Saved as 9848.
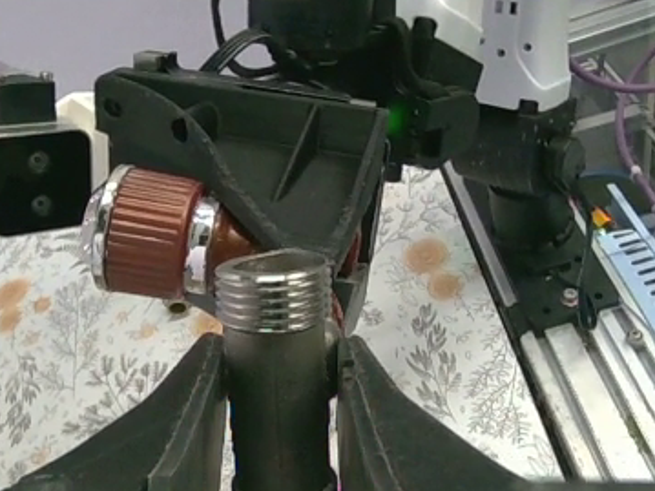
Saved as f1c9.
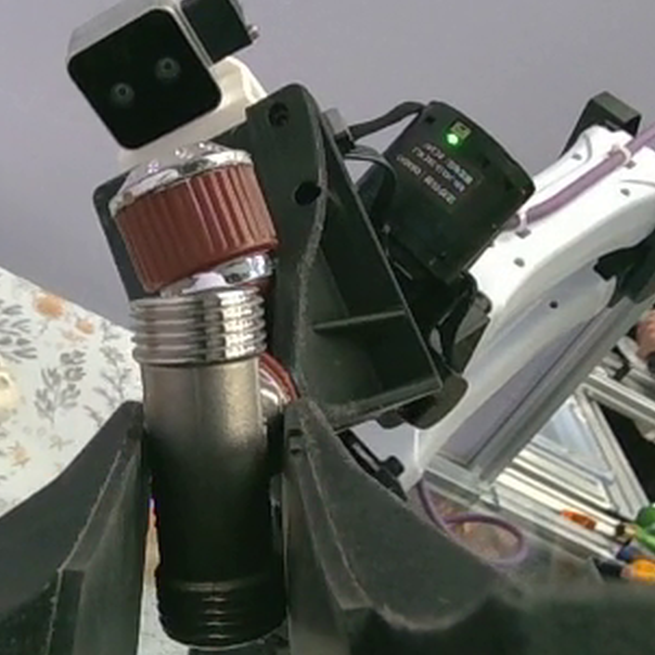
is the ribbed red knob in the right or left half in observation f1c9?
Left

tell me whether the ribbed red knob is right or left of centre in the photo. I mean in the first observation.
Left

